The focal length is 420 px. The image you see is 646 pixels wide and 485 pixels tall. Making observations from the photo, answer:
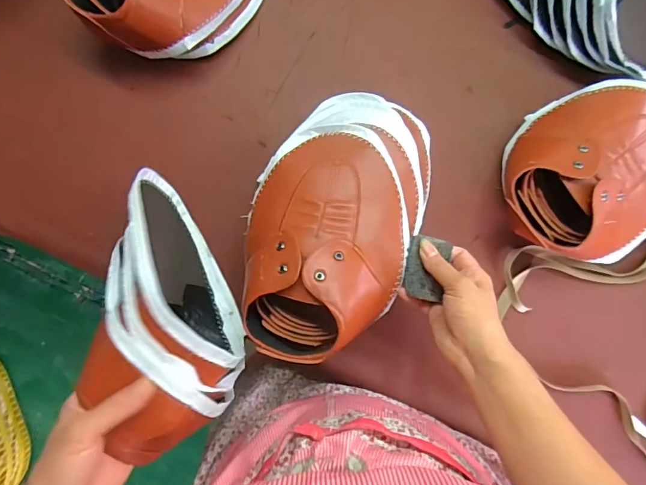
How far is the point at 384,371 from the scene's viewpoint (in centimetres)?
56.5

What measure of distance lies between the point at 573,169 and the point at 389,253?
0.23 meters

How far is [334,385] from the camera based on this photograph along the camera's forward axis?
21.93 inches

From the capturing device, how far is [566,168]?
47.3cm

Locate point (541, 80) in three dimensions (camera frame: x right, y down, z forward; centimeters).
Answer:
(29.5, -21.8, 56.7)

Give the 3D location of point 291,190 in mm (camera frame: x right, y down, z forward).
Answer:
(-34, -57, 465)

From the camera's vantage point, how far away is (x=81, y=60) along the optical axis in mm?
584

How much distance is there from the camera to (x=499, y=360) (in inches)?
14.65

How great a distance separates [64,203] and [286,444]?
473 millimetres

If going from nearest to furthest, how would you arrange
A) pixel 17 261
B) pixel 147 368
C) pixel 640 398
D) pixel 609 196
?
pixel 147 368 < pixel 609 196 < pixel 640 398 < pixel 17 261

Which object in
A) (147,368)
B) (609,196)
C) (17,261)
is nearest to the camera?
(147,368)

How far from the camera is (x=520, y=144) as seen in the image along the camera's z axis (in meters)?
0.52

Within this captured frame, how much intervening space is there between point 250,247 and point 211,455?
24.4cm

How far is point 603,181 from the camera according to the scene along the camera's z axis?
0.47 meters

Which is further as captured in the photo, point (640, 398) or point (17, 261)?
point (17, 261)

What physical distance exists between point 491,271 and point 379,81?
29.4cm

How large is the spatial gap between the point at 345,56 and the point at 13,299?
1383mm

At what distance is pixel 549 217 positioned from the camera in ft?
1.59

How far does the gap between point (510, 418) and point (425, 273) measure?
0.16m

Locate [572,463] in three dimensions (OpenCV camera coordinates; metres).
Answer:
(0.193, 0.170, 0.326)

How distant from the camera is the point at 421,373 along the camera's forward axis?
0.55m

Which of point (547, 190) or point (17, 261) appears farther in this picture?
point (17, 261)
